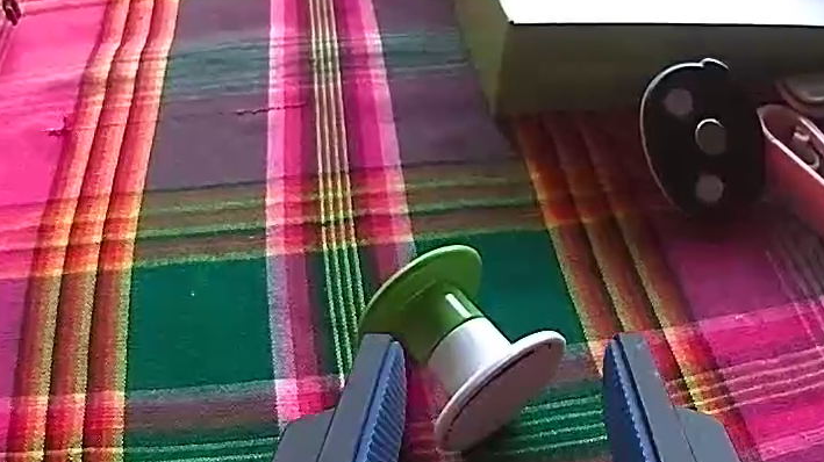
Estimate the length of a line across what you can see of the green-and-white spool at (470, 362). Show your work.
Actual size ≈ 3.7 cm
Edges: (388, 281), (519, 411)
Apparent size = √((519 - 388)² + (411 - 281)²) = 185 px
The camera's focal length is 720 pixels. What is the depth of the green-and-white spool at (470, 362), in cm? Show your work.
Depth = focal length · actual size / apparent size = 720 · 3.7 / 185 = 14.4 cm
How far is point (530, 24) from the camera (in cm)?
19.9
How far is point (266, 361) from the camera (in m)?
0.156
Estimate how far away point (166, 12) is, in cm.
24.6
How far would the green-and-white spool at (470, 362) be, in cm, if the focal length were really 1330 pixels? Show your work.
Depth = focal length · actual size / apparent size = 1330 · 3.7 / 185 = 26.6 cm
